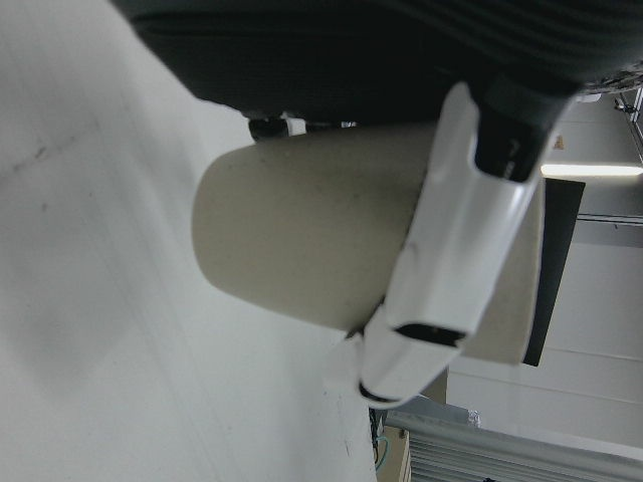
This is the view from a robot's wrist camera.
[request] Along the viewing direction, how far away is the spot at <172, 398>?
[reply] roughly 33.3 centimetres
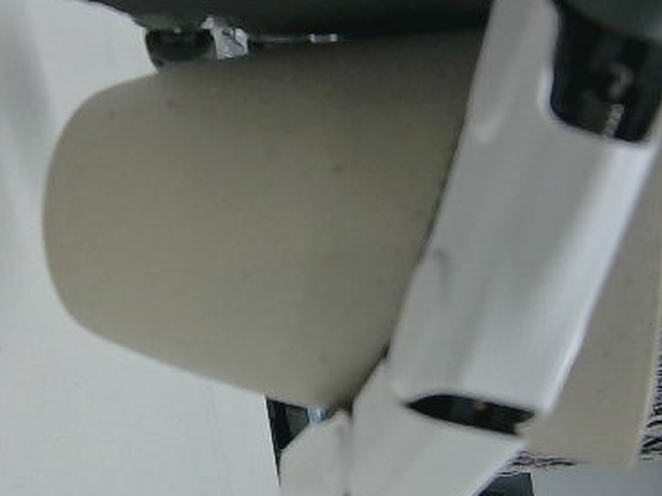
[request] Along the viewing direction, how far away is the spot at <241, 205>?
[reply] roughly 12.0 centimetres
